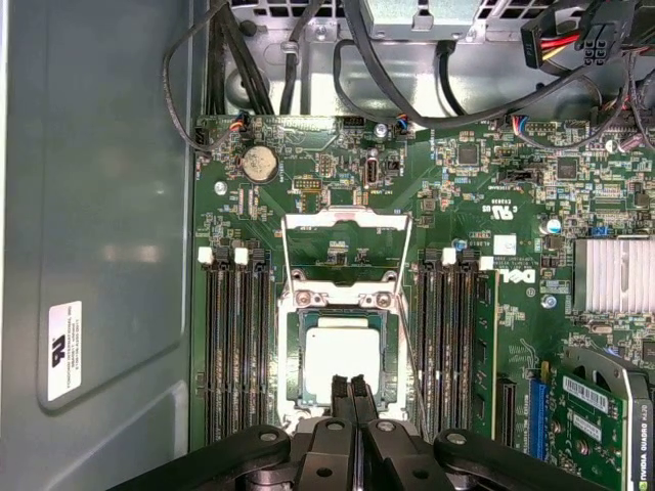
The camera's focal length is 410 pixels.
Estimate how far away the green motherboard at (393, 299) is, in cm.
24.1
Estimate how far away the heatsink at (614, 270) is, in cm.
23.3
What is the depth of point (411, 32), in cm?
16.8
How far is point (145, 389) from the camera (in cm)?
19.4
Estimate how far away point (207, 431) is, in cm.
24.4
